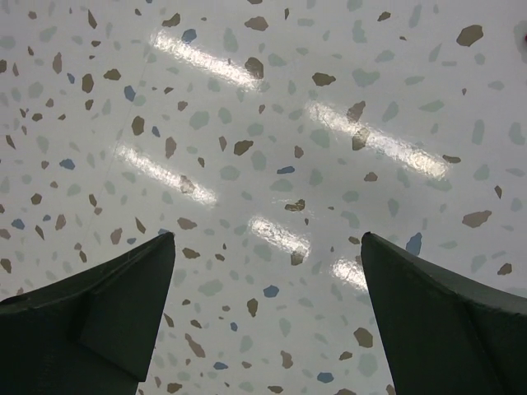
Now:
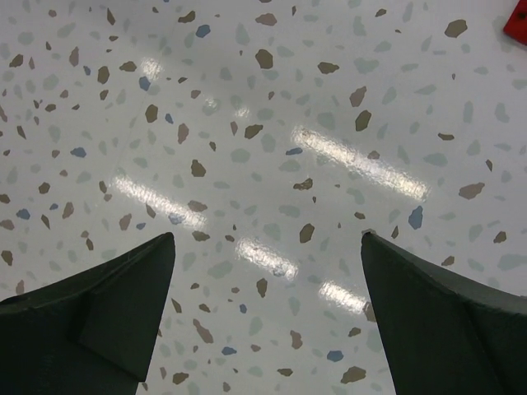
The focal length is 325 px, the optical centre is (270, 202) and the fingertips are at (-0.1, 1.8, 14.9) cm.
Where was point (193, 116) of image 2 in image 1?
[180, 129]
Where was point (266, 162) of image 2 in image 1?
[256, 180]
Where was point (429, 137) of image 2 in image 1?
[433, 158]
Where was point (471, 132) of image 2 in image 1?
[480, 154]
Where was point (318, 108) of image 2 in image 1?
[312, 124]
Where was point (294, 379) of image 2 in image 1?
out of view
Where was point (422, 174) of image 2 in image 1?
[423, 199]
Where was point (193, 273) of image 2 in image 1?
[184, 290]
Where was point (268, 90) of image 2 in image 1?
[259, 103]
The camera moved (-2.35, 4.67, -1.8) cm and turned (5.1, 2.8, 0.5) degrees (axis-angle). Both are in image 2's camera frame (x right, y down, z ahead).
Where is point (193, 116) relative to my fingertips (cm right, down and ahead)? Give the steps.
In image 1: (180, 129)
Lens distortion: small
Without the rotation = (180, 129) rotated by (-5.1, -2.8, -0.5) degrees = (164, 159)
Parallax in y = 159 − 116 = 43 px
Pixels from centre = 159 − 202 = -43 px
Depth = (focal length × move down − pixels from centre × move ahead) ÷ parallax = (325 × 4.67 − (-43) × (-1.8)) ÷ 43 = (1517.75 − 77.4) ÷ 43 = 1440.35 ÷ 43 = 33.5 cm
Right of the camera = (x − centre x) × depth ÷ focal length = (193 − 270) × 33.5 ÷ 325 = -7.9 cm
Down from the camera = (y − centre y) × depth ÷ focal length = (116 − 202) × 33.5 ÷ 325 = -8.9 cm
Offset = (right, down, depth) − fingertips = (-7.9, -8.9, 33.5) − (-0.1, 1.8, 14.9) = (-7.8, -10.7, 18.6) cm
Is that point where the fingertips would close? no
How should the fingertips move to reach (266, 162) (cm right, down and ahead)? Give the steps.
In image 1: (256, 180)
Lens distortion: small
Without the rotation = (256, 180) rotated by (-5.1, -2.8, -0.5) degrees = (240, 209)
Parallax in y = 209 − 162 = 47 px
Pixels from centre = 209 − 202 = 7 px
Depth = (focal length × move down − pixels from centre × move ahead) ÷ parallax = (325 × 4.67 − 7 × (-1.8)) ÷ 47 = (1517.75 − (-12.6)) ÷ 47 = 1530.35 ÷ 47 = 32.6 cm
Right of the camera = (x − centre x) × depth ÷ focal length = (266 − 270) × 32.6 ÷ 325 = -0.4 cm
Down from the camera = (y − centre y) × depth ÷ focal length = (162 − 202) × 32.6 ÷ 325 = -4.0 cm
Offset = (right, down, depth) − fingertips = (-0.4, -4.0, 32.6) − (-0.1, 1.8, 14.9) = (-0.3, -5.8, 17.7) cm
Is that point where the fingertips would close? no
